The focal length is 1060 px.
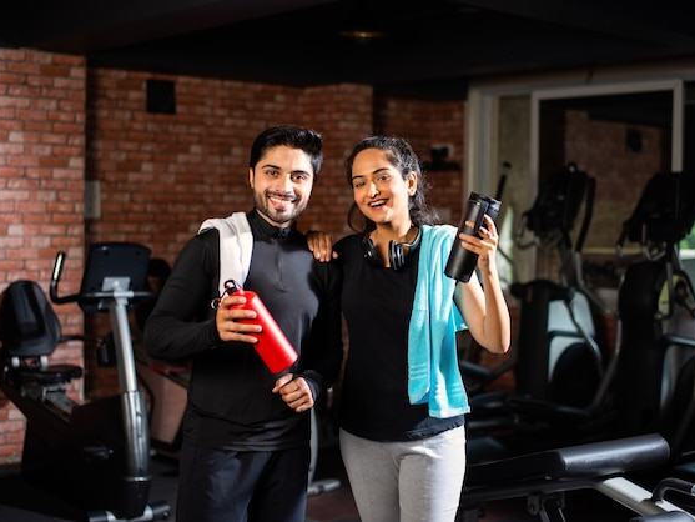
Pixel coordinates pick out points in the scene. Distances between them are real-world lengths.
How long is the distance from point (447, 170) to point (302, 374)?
19.8ft

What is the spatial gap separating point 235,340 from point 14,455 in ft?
13.5

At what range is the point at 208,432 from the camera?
2.52 metres

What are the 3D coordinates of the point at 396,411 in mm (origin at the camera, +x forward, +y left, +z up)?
(2539, -117, -361)

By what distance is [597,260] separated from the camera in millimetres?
7466

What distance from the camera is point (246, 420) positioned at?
2.50 m

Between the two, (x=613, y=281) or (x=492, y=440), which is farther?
(x=613, y=281)

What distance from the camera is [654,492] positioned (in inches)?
119

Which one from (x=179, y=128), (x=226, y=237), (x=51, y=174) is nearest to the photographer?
(x=226, y=237)

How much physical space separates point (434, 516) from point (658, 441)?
2.97ft

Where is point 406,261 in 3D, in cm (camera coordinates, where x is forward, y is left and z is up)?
(261, -14, 0)

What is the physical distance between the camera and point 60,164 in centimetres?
608

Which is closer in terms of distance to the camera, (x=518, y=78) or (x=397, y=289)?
(x=397, y=289)

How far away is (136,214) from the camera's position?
22.9ft

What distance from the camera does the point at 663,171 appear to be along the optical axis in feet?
22.4

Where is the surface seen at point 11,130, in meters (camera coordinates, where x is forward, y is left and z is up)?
(5.90, 1.88, 0.73)

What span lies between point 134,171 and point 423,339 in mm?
4752

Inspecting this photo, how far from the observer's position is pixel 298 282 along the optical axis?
2603 mm

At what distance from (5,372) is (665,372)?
3.63 metres

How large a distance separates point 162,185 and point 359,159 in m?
4.67

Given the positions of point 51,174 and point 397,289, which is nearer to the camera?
point 397,289

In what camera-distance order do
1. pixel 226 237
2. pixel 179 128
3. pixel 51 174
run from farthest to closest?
pixel 179 128, pixel 51 174, pixel 226 237

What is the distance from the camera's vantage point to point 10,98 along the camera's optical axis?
589cm
